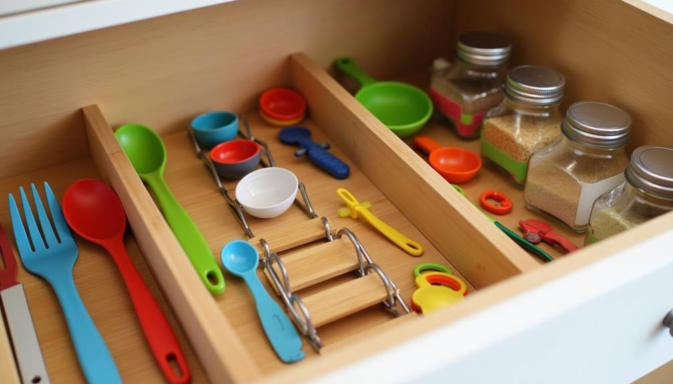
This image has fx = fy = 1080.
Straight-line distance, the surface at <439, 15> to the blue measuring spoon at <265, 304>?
36.0 centimeters.

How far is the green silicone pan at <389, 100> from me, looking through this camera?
90.2 centimeters.

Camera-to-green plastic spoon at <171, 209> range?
76.8 centimeters.

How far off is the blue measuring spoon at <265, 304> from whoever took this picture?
70.0 centimeters.

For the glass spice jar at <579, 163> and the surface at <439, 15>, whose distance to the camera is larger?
The surface at <439, 15>.

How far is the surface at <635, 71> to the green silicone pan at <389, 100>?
21.3 centimeters.

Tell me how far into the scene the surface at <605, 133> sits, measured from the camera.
74.1 centimeters.

